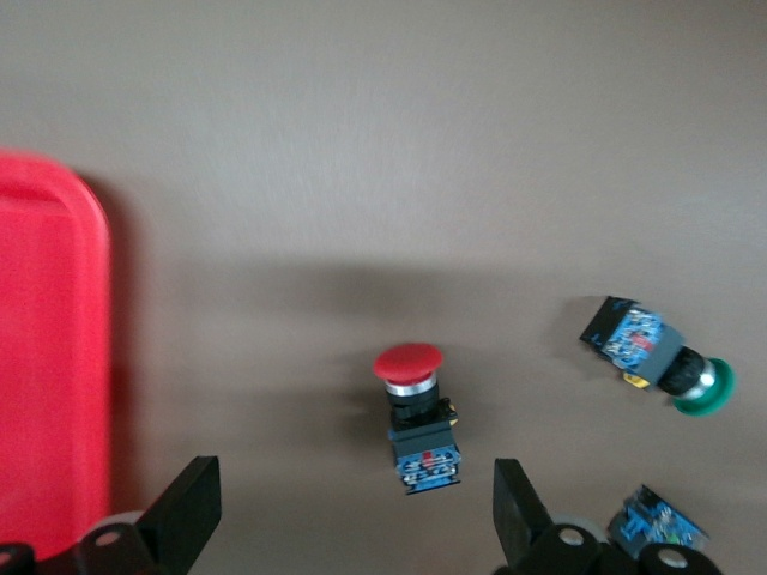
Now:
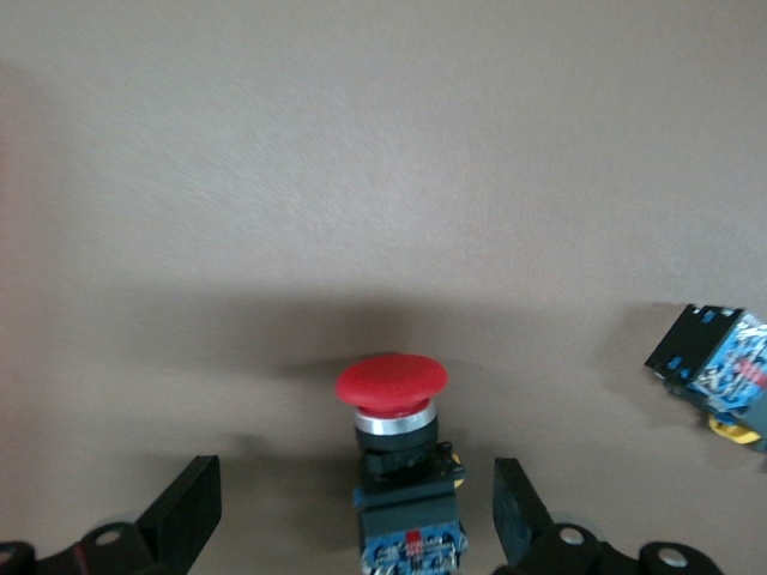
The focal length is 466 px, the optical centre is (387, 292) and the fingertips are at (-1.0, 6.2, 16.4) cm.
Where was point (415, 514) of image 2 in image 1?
[427, 442]
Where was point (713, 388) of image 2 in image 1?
[616, 353]
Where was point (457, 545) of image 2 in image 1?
[454, 459]
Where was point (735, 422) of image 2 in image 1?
[635, 374]
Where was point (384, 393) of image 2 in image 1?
[403, 370]
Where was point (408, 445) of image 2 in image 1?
[420, 400]
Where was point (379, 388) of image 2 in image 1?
[400, 367]
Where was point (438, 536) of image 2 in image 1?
[442, 454]
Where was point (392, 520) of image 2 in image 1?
[413, 446]
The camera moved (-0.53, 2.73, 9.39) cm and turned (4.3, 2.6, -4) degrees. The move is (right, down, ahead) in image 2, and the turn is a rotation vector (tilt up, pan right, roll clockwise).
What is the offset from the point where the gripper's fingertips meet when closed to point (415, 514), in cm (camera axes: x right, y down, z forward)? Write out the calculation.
In image 1: (427, 442)
Lens distortion: small
Without the rotation = (427, 442) rotated by (-4.3, -2.6, 4) degrees = (395, 483)
Shift in y = 483 - 514 = -31 px
Pixels from centre = 483 - 292 = 191 px
Depth = (focal length * move down - pixels from centre * move ahead) / shift = (466 * 2.73 - 191 * 9.39) / (-31) = (1272.18 - 1793.49) / (-31) = -521.31 / (-31) = 16.8 cm
Right of the camera = (x - centre x) * depth / focal length = (415 - 387) * 16.8 / 466 = 1.0 cm
Down from the camera = (y - centre y) * depth / focal length = (514 - 292) * 16.8 / 466 = 8.0 cm
Offset = (right, down, depth) - fingertips = (1.0, 8.0, 16.8) - (-1.0, 6.2, 16.4) = (2.0, 1.8, 0.4) cm
Between the fingers? no
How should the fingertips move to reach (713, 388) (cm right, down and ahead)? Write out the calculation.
In image 1: (616, 353)
Lens distortion: small
Without the rotation = (616, 353) rotated by (-4.3, -2.6, 4) degrees = (587, 402)
Shift in x = 587 - 713 = -126 px
Pixels from centre = 587 - 387 = 200 px
Depth = (focal length * move right - pixels from centre * move ahead) / shift = (466 * (-0.53) - 200 * 9.39) / (-126) = (-246.98 - 1878) / (-126) = -2124.98 / (-126) = 16.9 cm
Right of the camera ~ 12.0 cm
Down from the camera ~ 3.5 cm
Offset = (right, down, depth) - fingertips = (12.0, 3.5, 16.9) - (-1.0, 6.2, 16.4) = (13.0, -2.7, 0.5) cm
Between the fingers? no
